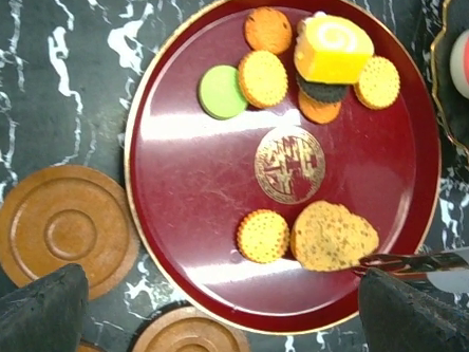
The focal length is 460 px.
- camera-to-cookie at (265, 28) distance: 393 mm
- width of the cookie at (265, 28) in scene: 43 mm
